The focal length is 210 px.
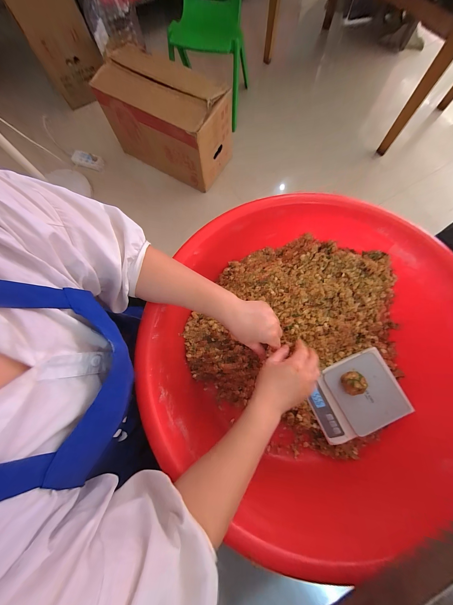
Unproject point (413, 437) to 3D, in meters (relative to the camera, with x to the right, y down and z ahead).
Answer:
(0.381, 0.278, 0.429)

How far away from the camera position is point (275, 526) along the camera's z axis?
320 millimetres

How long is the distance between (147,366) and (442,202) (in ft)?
5.55

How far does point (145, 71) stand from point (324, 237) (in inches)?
50.76

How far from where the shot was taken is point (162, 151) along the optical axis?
117.4 cm

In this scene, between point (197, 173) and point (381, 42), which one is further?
point (381, 42)

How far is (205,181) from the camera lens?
46.76 inches

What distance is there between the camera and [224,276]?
0.54 metres

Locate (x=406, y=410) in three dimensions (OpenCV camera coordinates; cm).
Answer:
(36.3, 22.2, 42.7)

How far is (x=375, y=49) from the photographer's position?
1.62 meters

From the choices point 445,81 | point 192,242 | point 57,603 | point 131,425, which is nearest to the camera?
point 57,603

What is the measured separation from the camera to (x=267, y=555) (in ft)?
0.94

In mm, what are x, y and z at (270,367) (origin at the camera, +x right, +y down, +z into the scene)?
(76, 115, 366)

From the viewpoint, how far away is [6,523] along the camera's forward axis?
0.457 feet

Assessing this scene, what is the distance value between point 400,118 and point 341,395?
1.40 metres

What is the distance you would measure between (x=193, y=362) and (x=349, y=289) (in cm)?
39.4

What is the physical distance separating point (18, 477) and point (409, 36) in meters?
2.56

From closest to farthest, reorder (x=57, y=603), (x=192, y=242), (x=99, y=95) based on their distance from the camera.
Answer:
(x=57, y=603), (x=192, y=242), (x=99, y=95)

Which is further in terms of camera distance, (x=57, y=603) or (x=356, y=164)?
(x=356, y=164)

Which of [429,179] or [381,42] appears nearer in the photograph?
[429,179]

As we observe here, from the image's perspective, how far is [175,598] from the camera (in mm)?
198

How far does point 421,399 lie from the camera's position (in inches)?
17.86

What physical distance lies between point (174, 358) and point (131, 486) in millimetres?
215
